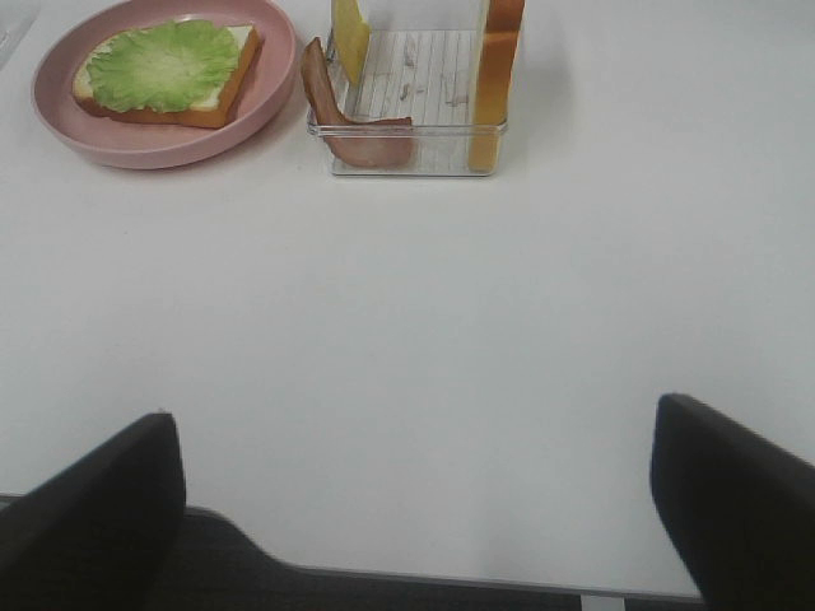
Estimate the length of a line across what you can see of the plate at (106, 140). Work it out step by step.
Real span ≈ 19.5 cm
Edges: (33, 84), (293, 84)
Span in pixels = 293 - 33 = 260 px
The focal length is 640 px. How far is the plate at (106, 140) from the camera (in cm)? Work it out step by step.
Depth = focal length × real span / span in pixels = 640 × 19.5 / 260 = 48.0 cm
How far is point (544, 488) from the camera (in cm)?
32.0
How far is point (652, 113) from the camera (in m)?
0.465
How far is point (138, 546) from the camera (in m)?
0.102
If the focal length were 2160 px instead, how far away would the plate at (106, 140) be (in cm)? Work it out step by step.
Depth = focal length × real span / span in pixels = 2160 × 19.5 / 260 = 162.0 cm
